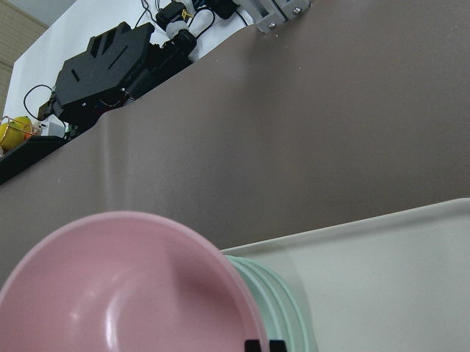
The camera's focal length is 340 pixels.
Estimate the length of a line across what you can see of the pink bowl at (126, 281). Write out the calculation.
Physical span ≈ 12.7 cm
Opposite edges: (6, 281), (243, 281)
Span in pixels = 243 - 6 = 237 px
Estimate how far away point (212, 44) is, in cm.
64.7
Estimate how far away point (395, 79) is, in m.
0.313
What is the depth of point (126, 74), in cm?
55.5
